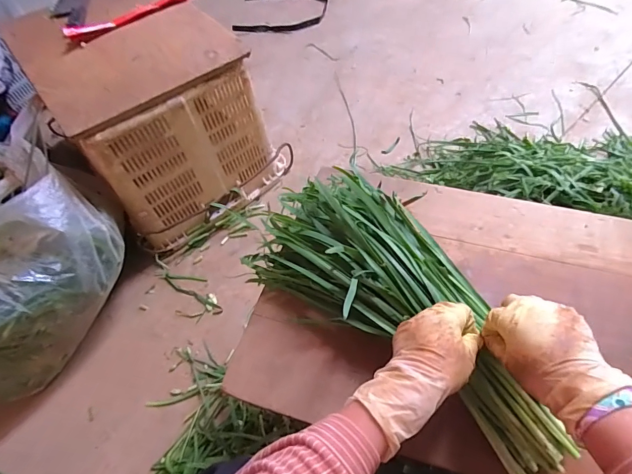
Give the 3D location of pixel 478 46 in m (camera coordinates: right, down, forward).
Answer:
(0.649, -0.754, 1.514)

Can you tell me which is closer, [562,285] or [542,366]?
[542,366]

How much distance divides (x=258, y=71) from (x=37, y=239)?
3.192 ft

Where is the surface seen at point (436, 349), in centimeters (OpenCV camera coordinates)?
(10.9, 10.2, 34.4)

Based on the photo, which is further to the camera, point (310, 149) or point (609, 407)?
point (310, 149)

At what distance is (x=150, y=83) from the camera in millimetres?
867

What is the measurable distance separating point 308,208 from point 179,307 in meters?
0.53

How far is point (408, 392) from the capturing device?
12.63 inches

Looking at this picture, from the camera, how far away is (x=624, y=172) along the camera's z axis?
838mm

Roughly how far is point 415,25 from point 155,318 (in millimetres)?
1552

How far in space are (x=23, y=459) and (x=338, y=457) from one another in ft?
2.82

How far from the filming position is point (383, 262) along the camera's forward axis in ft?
1.56

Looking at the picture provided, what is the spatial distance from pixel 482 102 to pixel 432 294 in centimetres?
111.2

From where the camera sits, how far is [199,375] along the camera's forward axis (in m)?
0.88

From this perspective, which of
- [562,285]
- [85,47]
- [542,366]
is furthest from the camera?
[85,47]

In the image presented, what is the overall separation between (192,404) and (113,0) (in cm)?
105.7

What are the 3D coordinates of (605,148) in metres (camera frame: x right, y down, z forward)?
(0.881, -0.268, 1.139)

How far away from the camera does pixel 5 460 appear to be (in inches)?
32.22

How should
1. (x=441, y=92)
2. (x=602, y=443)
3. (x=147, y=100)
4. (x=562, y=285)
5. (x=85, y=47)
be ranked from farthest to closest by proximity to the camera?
1. (x=441, y=92)
2. (x=85, y=47)
3. (x=147, y=100)
4. (x=562, y=285)
5. (x=602, y=443)

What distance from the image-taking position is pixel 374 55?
5.080ft

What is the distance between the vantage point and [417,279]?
0.46 meters

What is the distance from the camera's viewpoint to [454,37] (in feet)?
5.18

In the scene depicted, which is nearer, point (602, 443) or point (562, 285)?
point (602, 443)
